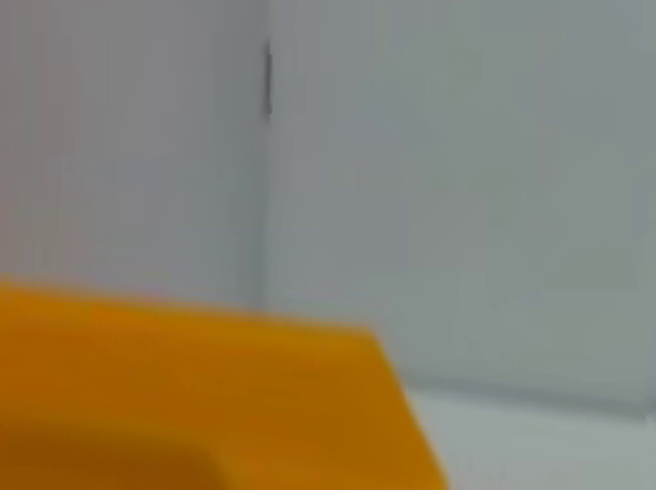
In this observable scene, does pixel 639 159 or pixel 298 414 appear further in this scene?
pixel 639 159

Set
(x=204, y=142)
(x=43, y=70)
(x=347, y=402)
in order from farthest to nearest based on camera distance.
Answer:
(x=204, y=142) → (x=43, y=70) → (x=347, y=402)

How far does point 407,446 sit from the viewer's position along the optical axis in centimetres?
59.1

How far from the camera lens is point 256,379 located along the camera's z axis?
23.56 inches

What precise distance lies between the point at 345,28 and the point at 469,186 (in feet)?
0.39

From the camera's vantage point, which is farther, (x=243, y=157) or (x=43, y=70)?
(x=243, y=157)

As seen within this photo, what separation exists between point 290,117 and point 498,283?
0.524ft

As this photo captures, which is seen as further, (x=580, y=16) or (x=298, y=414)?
(x=580, y=16)

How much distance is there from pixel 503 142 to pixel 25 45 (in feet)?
1.00

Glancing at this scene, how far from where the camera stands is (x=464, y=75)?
869 millimetres

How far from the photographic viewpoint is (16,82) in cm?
66.5

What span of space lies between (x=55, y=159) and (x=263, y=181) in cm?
23.5

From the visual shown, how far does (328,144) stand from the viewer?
90.6cm

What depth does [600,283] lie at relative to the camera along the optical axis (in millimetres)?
860

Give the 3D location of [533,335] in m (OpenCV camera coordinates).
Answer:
(0.121, 0.053, 0.879)

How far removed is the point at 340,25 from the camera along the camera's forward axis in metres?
0.89

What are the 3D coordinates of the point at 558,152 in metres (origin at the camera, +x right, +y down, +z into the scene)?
(0.131, -0.053, 0.857)

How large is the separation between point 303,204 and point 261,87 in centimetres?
7.4

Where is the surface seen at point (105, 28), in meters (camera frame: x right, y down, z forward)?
(-0.104, -0.101, 0.729)

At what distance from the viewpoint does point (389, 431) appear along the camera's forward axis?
0.59m

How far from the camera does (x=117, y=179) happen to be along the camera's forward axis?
0.75 metres

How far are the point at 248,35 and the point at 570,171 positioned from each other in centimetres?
20.0

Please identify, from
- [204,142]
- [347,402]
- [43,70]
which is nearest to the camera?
[347,402]
